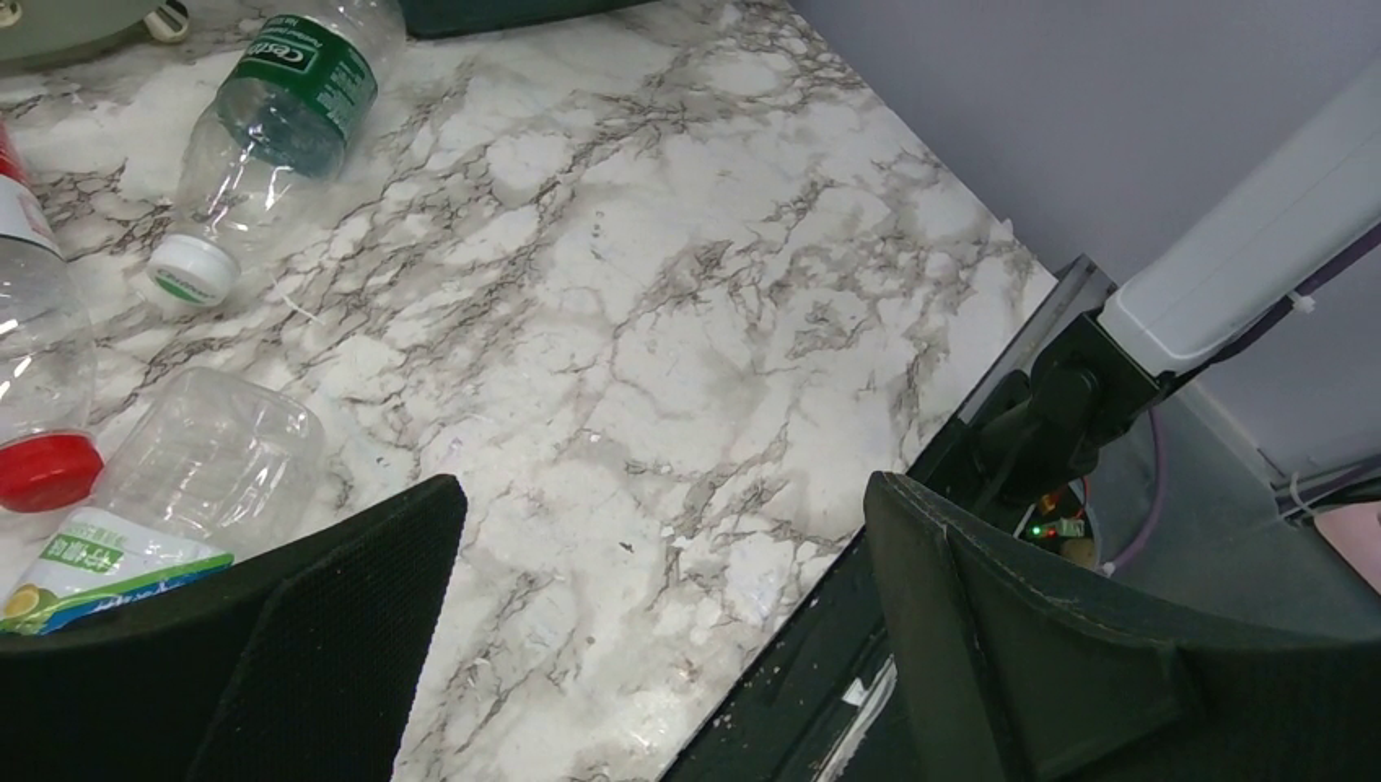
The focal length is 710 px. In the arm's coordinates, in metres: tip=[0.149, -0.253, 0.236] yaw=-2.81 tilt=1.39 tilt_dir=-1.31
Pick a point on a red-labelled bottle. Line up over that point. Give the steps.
Red-labelled bottle: pixel (49, 460)
Spot straight below the gripper: (498, 657)
Gap right in the picture ~ -0.180 m
Gap up in the picture ~ 0.054 m
Picture right, in the arm's axes = (cos(yaw), sin(yaw)) = (cos(-2.81), sin(-2.81)) = (-0.946, -0.326)
Picture up, in the arm's axes = (-sin(yaw), cos(yaw)) = (0.326, -0.946)
Move = gap right * picture right + gap up * picture up = -0.180 * (-0.946, -0.326) + 0.054 * (0.326, -0.946) = (0.188, 0.008) m
Target = tip + move = (0.149, -0.253) + (0.188, 0.008) = (0.337, -0.245) m
Length of the move = sqrt(0.188**2 + 0.008**2) = 0.188 m
Lined up already (within 0.02 m)? 0.188 >= 0.02, so no
